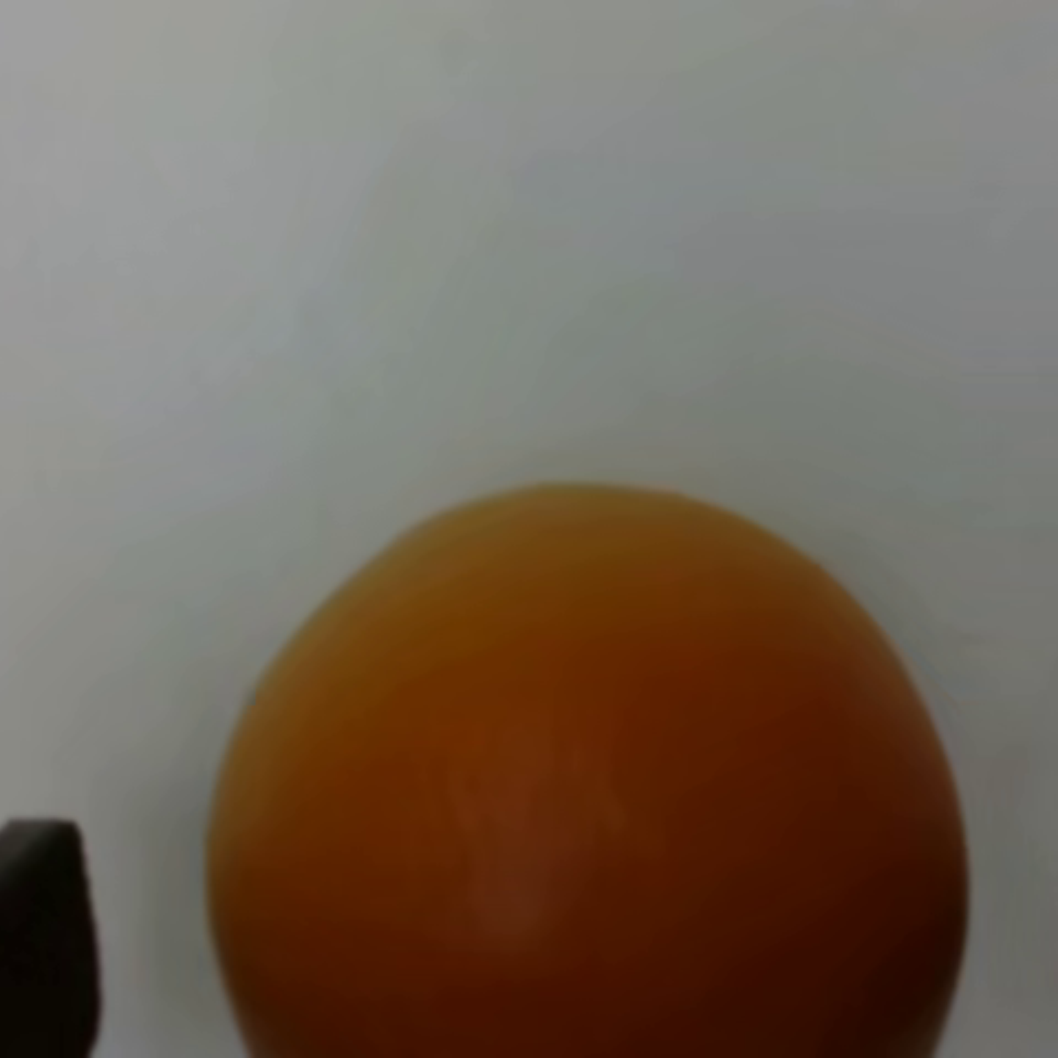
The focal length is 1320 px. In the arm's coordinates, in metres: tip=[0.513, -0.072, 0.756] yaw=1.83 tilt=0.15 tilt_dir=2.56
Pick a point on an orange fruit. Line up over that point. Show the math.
Orange fruit: pixel (571, 750)
Spot straight below the gripper: (587, 879)
Error right in the picture ≈ -0.004 m
Error up in the picture ≈ 0.021 m
Picture right, in the arm's axes = (cos(yaw), sin(yaw)) = (cos(1.83), sin(1.83)) = (-0.256, 0.967)
Picture up, in the arm's axes = (-sin(yaw), cos(yaw)) = (-0.967, -0.256)
Move = error right · picture right + error up · picture up = -0.004 · (-0.256, 0.967) + 0.021 · (-0.967, -0.256) = (-0.019, -0.009) m
New position = tip + move = (0.513, -0.072) + (-0.019, -0.009) = (0.494, -0.081) m
Length of the move = √((-0.019)² + (-0.009)²) = 0.021 m
Lined up already (within 0.02 m)? 0.021 ≥ 0.02, so no
